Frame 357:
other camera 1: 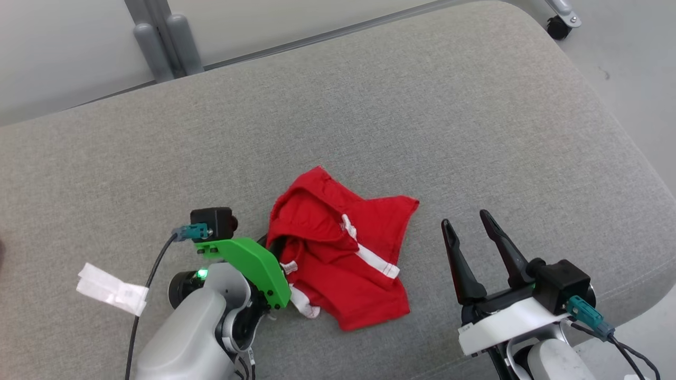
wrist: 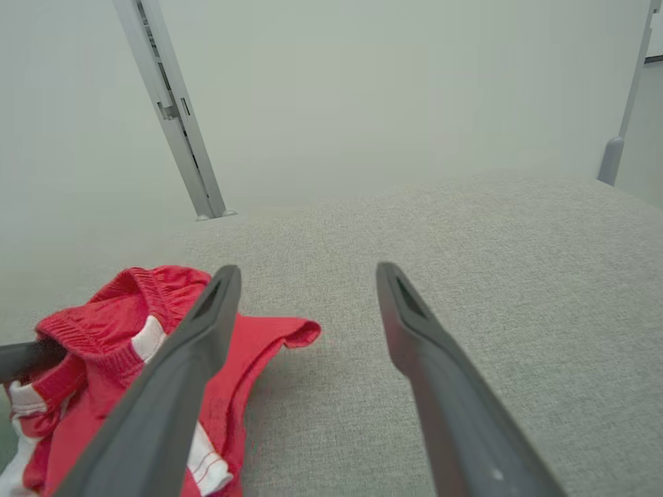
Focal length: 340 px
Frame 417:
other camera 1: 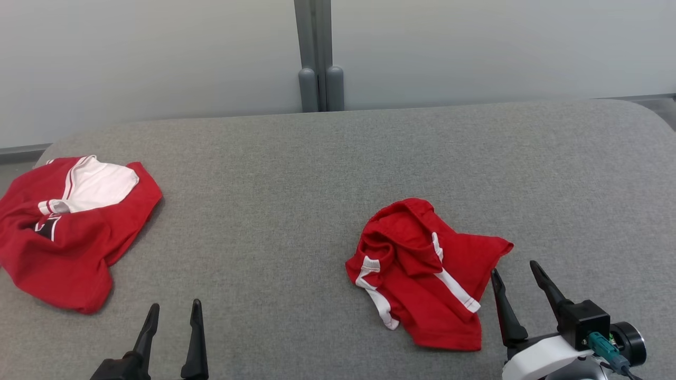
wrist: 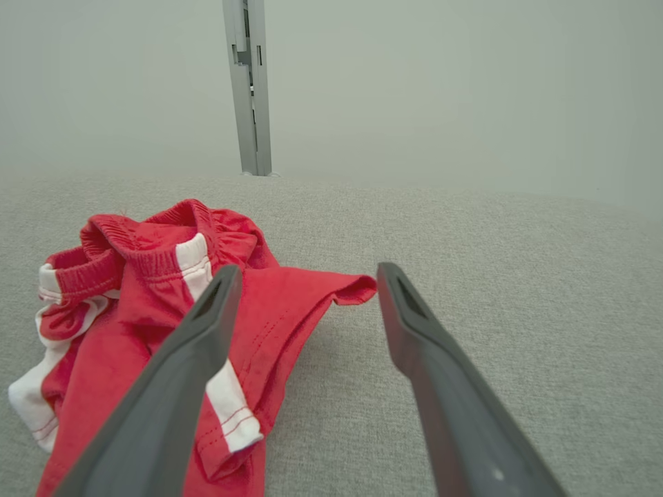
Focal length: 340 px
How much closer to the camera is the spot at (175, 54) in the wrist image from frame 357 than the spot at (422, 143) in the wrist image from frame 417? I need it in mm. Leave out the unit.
118
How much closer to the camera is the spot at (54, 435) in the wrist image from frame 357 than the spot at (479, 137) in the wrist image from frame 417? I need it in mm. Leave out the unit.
567
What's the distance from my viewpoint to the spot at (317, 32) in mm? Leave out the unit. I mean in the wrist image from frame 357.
653
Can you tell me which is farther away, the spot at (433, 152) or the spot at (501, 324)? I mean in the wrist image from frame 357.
spot at (433, 152)
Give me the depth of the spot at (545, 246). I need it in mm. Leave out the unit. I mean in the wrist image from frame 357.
317
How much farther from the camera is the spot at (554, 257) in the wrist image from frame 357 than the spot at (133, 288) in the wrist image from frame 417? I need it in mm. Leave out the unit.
128
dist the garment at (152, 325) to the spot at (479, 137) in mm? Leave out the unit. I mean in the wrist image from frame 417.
745
